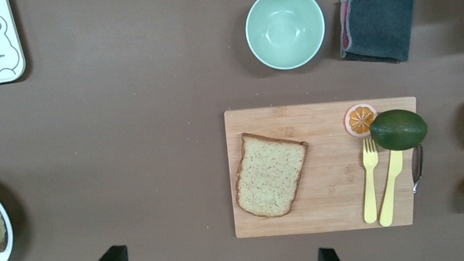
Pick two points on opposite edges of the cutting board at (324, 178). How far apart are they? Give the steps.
Physical size ~ 24.0 cm
Opposite edges: (319, 103), (329, 231)
Size in the image = sqrt((329 - 319)**2 + (231 - 103)**2) = 128 px
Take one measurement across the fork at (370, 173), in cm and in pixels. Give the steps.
Physical size ~ 15.8 cm
Opposite edges: (370, 139), (370, 223)
Size in the image = 223 - 139 = 84 px
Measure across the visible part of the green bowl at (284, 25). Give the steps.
Physical size ~ 12.1 cm
Opposite edges: (245, 28), (324, 28)
Size in the image = 324 - 245 = 79 px
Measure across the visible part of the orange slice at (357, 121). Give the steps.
Physical size ~ 5.6 cm
Opposite edges: (353, 134), (365, 103)
Size in the image = sqrt((365 - 353)**2 + (134 - 103)**2) = 33 px
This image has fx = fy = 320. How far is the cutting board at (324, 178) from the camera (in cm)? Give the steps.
Depth = focal length * physical size / size in the image = 320 * 24.0 / 128 = 60.0 cm
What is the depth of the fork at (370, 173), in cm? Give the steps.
Depth = focal length * physical size / size in the image = 320 * 15.8 / 84 = 60.2 cm
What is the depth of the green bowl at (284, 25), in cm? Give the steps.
Depth = focal length * physical size / size in the image = 320 * 12.1 / 79 = 49.0 cm
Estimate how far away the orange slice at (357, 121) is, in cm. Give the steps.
Depth = focal length * physical size / size in the image = 320 * 5.6 / 33 = 54.3 cm
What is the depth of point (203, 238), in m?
0.62
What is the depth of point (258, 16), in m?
0.50
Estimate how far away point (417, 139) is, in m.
0.50
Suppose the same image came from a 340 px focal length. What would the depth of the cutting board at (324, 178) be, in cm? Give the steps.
Depth = focal length * physical size / size in the image = 340 * 24.0 / 128 = 63.8 cm
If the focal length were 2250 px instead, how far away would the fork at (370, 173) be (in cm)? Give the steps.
Depth = focal length * physical size / size in the image = 2250 * 15.8 / 84 = 423.2 cm
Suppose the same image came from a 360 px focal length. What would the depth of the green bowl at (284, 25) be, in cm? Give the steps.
Depth = focal length * physical size / size in the image = 360 * 12.1 / 79 = 55.1 cm
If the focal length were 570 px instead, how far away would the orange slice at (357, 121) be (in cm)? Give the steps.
Depth = focal length * physical size / size in the image = 570 * 5.6 / 33 = 96.7 cm
